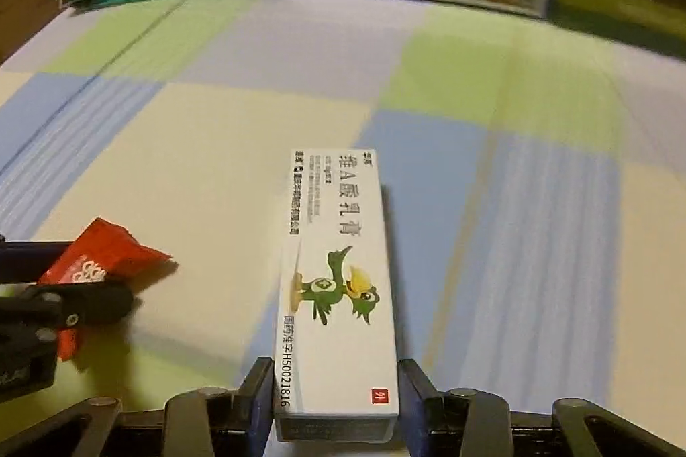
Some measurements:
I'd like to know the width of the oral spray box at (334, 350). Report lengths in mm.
32 millimetres

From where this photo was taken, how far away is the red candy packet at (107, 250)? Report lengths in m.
0.202 metres

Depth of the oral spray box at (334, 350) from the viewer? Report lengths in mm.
130 millimetres

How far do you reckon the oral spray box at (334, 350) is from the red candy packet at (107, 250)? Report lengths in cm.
12.4 centimetres

